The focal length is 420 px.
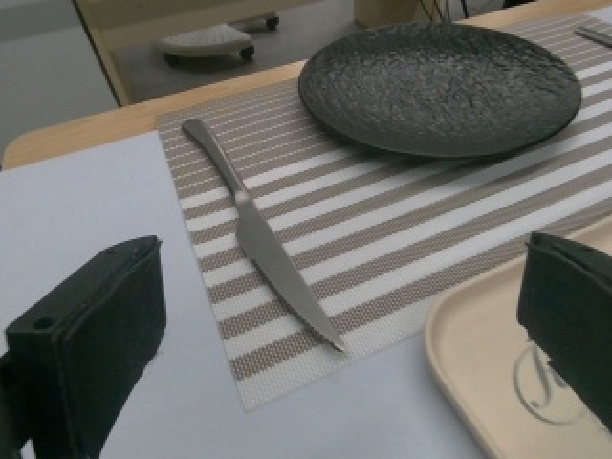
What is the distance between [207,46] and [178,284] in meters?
1.700

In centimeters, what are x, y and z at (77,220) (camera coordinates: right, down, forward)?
(-15.0, -0.6, 26.8)

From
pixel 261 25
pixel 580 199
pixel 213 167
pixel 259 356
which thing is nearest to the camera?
pixel 259 356

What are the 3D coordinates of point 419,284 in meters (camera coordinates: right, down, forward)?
(0.059, 0.028, 0.218)

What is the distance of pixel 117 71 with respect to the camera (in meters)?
1.263

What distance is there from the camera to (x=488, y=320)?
0.198 meters

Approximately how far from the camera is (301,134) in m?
0.319

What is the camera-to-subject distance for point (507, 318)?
0.651 ft

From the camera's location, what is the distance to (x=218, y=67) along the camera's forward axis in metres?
1.761

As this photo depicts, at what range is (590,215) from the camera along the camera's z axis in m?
0.244

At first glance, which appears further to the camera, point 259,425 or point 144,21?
point 144,21

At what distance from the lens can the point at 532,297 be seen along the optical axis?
93 mm

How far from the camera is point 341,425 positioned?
0.172m

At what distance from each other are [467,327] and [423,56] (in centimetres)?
26.4

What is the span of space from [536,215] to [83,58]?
4.217 feet

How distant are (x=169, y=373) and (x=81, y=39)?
124.2 centimetres

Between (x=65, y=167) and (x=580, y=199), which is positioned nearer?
(x=580, y=199)

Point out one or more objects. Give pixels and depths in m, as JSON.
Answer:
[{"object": "dark plate", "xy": [442, 87], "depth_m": 0.338}, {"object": "slim steel knife", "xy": [270, 251], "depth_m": 0.235}, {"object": "striped placemat", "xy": [429, 203], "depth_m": 0.258}]
